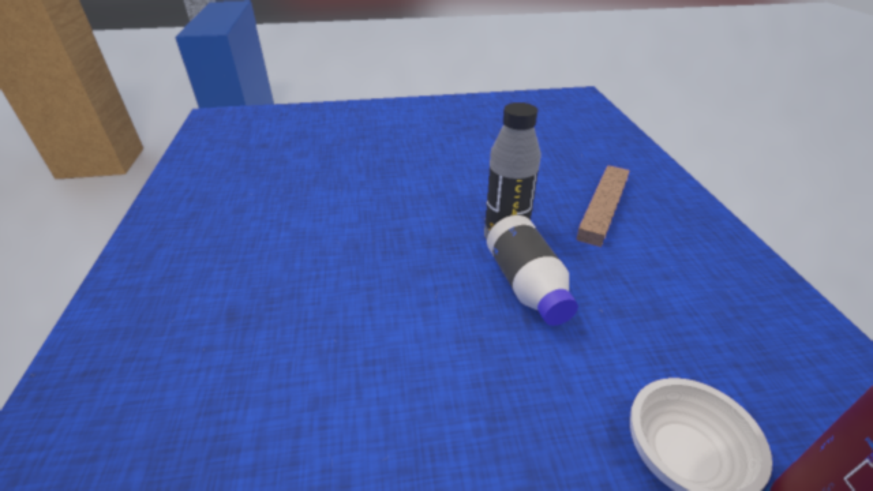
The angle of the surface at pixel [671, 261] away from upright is 90°.
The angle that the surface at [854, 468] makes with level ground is 90°.
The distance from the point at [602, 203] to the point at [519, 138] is 159 mm.
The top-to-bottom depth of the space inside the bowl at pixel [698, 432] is 24 mm.
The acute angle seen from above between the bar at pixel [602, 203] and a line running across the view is 63°.
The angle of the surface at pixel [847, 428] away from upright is 0°.
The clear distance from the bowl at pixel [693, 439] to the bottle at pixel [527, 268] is 81 mm.
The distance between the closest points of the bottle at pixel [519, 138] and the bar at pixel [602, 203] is 50 mm.
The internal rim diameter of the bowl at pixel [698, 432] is 71 mm.
